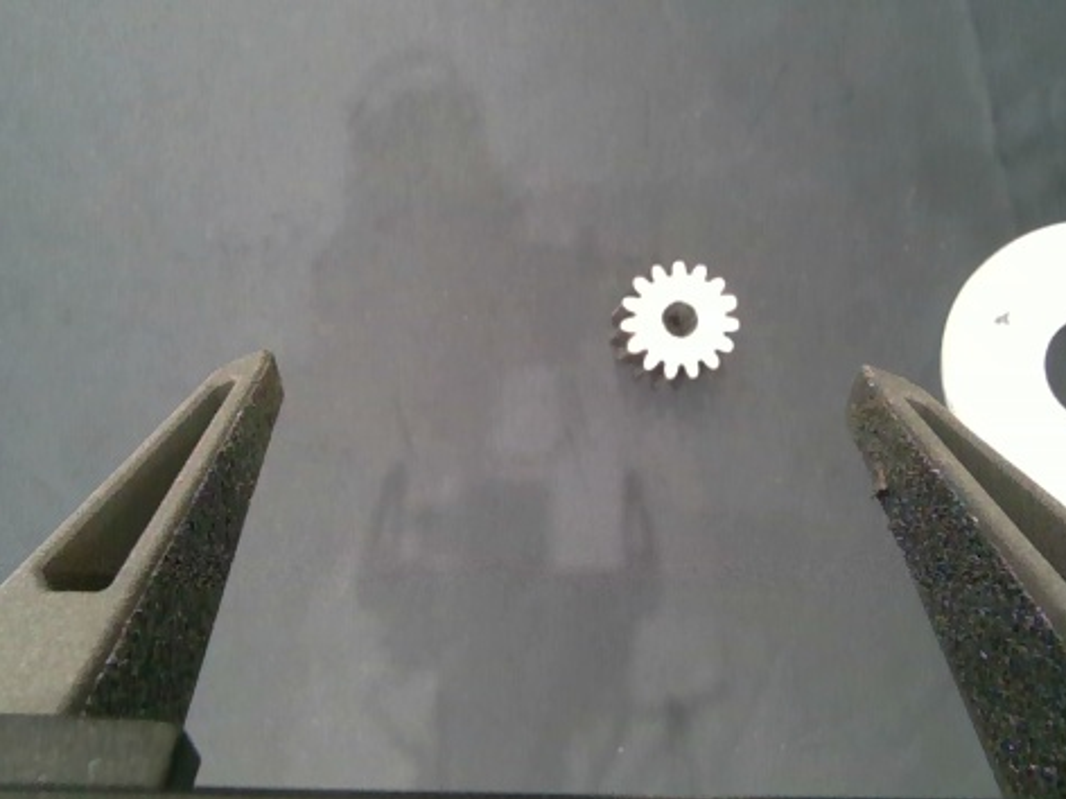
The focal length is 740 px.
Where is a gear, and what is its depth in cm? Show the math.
Pixel: (676, 323)
Edge pixels: (673, 378), (681, 263)
Apparent size = sqrt((681 - 673)^2 + (378 - 263)^2) = 115 px
Physical size: about 4.9 cm
Depth = focal length * physical size / apparent size = 740 * 4.9 / 115 = 31.5 cm
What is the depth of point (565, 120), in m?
0.35
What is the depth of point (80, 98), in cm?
34.3
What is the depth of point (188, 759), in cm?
6.5
